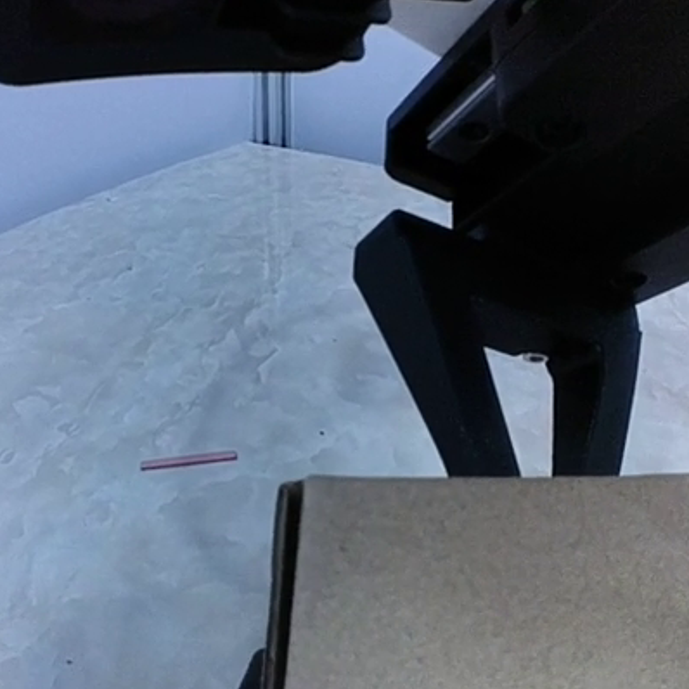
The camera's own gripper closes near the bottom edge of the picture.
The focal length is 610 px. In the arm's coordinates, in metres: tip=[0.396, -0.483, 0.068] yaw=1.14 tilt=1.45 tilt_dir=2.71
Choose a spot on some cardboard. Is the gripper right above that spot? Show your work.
Cardboard: pixel (636, 627)
Going straight down, the gripper lands at: (296, 670)
Error right in the image ≈ 0.039 m
Error up in the image ≈ -0.020 m, ignoring height (the point only appears above the landing spot because of the viewpoint)
Image right, in the arm's axes = (cos(yaw), sin(yaw)) = (cos(1.14), sin(1.14)) = (0.418, 0.909)
Image up, in the arm's axes = (-sin(yaw), cos(yaw)) = (-0.909, 0.418)
Move = error right · image right + error up · image up = 0.039 · (0.418, 0.909) + (-0.020) · (-0.909, 0.418) = (0.034, 0.027) m
New position = tip + move = (0.396, -0.483) + (0.034, 0.027) = (0.430, -0.456) m
Length of the move = √(0.034² + 0.027²) = 0.043 m
Lined up (within 0.02 m)? 0.043 ≥ 0.02, so no
